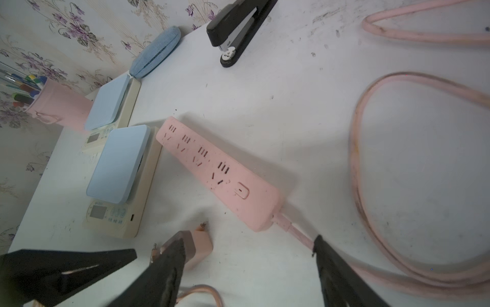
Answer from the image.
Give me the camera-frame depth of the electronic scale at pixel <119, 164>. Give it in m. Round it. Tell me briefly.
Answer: 0.29 m or so.
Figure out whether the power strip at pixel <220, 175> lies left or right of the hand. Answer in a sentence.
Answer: The answer is left.
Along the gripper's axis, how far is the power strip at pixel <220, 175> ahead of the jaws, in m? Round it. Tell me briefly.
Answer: 0.11 m forward.
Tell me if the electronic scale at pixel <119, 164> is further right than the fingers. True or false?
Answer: false
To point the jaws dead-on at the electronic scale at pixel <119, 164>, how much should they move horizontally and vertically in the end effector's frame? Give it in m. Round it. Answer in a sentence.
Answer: Move the gripper 0.22 m left and 0.06 m down.
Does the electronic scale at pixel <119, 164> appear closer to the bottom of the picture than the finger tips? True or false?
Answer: False.
